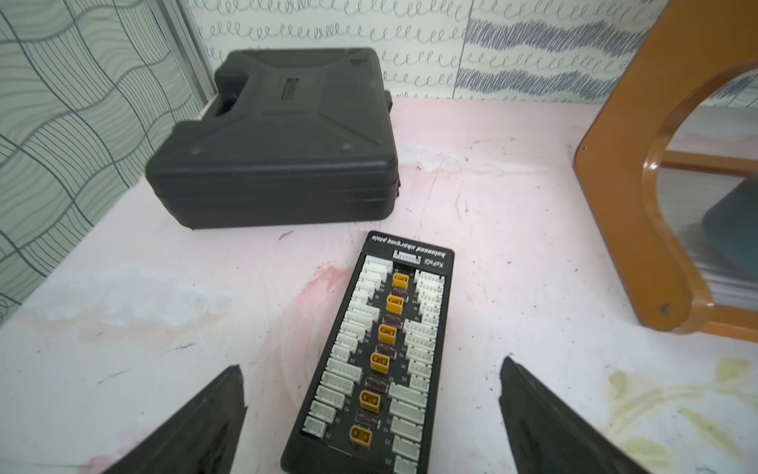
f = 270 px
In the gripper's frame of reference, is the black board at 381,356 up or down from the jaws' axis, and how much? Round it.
Move the gripper 4 centimetres down.

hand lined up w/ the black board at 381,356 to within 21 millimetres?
No

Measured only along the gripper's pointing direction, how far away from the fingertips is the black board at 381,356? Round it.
Estimated 4 centimetres.

